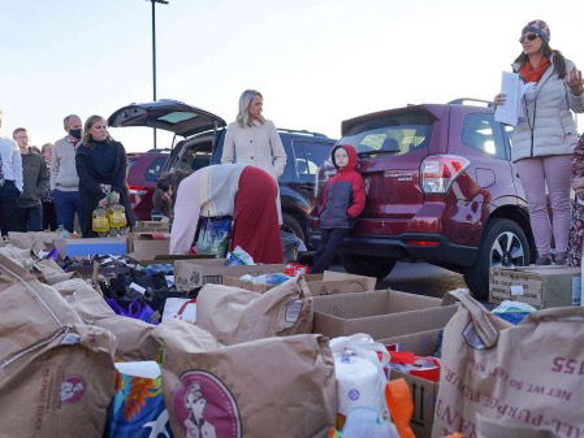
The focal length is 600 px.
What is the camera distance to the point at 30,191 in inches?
326

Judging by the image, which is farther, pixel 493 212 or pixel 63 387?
pixel 493 212

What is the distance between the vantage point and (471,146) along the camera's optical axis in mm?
4809

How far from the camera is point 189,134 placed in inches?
304

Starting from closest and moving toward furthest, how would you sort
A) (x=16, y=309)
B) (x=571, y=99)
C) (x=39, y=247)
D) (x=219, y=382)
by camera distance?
(x=219, y=382) < (x=16, y=309) < (x=571, y=99) < (x=39, y=247)

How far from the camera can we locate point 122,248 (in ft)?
16.7

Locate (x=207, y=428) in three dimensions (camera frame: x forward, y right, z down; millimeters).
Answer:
(1633, -229, 568)

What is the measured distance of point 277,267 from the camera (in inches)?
145

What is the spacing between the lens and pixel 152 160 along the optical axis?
8.31 meters

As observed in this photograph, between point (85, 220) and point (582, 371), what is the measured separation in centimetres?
578

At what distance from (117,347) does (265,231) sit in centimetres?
237

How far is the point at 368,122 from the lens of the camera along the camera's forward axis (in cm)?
538

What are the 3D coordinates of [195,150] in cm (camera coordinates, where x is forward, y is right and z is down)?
(759, -121, -87)

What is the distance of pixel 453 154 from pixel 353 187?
0.90 meters

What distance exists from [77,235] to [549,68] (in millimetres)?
4492

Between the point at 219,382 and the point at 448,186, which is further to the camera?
the point at 448,186

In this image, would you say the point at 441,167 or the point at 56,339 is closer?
the point at 56,339

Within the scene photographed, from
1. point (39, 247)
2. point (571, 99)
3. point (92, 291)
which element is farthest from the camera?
point (39, 247)

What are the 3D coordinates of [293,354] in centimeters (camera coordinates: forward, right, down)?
(162, 0, 36)

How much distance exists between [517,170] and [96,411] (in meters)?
3.79

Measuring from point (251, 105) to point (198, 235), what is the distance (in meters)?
1.61

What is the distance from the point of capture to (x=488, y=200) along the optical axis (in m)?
4.72

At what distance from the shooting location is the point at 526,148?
14.1ft
